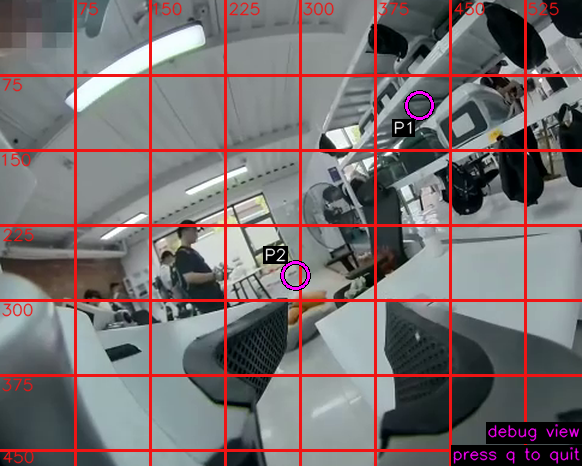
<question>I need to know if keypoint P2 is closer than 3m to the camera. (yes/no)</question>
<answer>No</answer>
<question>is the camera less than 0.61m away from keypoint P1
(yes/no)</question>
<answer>No</answer>
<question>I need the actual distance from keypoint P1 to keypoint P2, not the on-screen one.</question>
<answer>~4.22m</answer>
